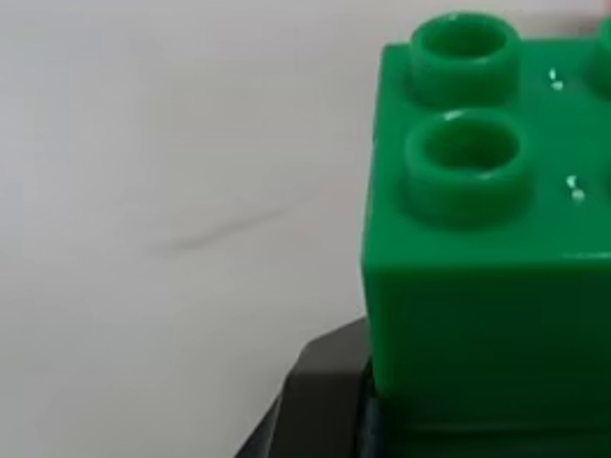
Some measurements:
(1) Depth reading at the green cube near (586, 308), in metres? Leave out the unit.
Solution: 0.066
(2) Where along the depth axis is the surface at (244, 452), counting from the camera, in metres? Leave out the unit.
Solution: 0.074
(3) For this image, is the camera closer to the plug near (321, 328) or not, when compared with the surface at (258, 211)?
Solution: not visible
